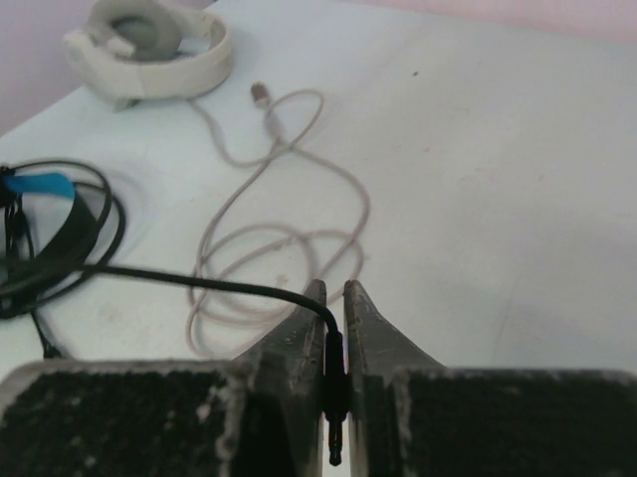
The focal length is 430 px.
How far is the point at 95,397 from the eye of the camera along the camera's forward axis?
0.034 metres

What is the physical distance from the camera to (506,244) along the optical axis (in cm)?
32.1

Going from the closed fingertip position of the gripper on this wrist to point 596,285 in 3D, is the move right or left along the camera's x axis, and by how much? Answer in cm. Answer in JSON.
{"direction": "right", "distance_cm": 18.6}

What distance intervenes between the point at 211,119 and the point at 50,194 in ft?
0.618

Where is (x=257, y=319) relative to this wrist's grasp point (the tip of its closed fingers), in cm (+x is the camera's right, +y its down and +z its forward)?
(-5.2, 4.3, 17.6)

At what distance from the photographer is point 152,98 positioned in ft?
1.697

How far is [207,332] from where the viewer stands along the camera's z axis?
32.8 centimetres

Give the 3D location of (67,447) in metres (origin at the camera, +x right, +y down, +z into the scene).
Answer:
(-0.018, 0.015, 0.031)

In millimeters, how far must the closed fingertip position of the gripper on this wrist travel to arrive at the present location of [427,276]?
185

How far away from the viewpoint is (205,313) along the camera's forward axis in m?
0.338

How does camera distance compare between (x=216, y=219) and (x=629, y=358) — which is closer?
(x=629, y=358)

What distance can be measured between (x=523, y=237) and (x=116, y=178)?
1.355 ft

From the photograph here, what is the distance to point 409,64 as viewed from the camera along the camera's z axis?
50.4 cm

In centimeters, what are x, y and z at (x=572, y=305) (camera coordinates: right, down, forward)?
(17.2, 4.5, 28.0)

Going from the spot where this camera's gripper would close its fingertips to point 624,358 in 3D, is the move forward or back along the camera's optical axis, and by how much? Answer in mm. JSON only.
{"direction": "forward", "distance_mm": 103}

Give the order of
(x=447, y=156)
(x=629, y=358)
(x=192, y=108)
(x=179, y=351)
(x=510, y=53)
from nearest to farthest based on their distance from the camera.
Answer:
(x=629, y=358)
(x=179, y=351)
(x=447, y=156)
(x=510, y=53)
(x=192, y=108)

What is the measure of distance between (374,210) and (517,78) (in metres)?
0.233

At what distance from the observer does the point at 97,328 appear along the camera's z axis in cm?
35.3

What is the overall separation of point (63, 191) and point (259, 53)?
31.4 centimetres

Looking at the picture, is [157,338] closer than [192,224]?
Yes

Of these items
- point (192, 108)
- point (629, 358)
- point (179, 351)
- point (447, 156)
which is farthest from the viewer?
point (192, 108)

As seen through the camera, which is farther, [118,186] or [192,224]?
[118,186]

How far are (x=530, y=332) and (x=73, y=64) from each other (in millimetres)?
581

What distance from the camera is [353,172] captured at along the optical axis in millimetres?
406

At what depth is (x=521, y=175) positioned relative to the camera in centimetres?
36.1

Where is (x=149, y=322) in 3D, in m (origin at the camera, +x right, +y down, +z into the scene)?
(-0.133, 0.067, 0.346)

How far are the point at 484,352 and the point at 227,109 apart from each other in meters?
0.400
